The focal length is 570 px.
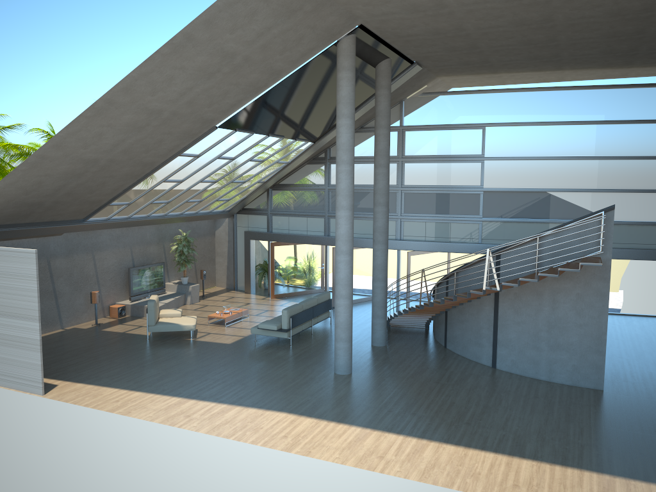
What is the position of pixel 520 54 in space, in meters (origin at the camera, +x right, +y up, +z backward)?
(4.64, 4.61, -13.71)

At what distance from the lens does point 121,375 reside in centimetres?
1182

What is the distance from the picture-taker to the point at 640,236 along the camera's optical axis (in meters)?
15.7

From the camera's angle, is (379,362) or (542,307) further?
(379,362)

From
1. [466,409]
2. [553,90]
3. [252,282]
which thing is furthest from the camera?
[252,282]

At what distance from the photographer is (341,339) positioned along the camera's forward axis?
1188 centimetres

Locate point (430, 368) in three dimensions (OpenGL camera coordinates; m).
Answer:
(2.23, -2.68, -12.39)

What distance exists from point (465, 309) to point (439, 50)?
608cm

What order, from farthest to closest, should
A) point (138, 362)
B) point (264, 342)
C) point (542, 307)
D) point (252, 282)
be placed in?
point (252, 282)
point (264, 342)
point (138, 362)
point (542, 307)

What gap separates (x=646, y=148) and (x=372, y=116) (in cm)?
766

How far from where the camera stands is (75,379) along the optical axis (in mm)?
11564

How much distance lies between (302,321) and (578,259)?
676 cm

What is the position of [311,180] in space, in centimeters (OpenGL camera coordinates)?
(-57, 218, -1906)

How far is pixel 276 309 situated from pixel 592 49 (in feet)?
37.2

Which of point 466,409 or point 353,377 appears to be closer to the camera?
point 466,409

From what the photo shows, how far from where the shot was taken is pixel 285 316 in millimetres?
13941

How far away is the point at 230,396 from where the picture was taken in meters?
10.7

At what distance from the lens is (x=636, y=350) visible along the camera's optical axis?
1390 cm

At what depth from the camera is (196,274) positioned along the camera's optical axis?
20.9 m

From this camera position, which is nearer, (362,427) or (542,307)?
(362,427)

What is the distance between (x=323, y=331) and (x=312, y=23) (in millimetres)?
8235

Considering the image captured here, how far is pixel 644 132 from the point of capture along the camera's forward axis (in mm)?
15392

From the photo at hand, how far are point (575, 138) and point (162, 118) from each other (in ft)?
36.7
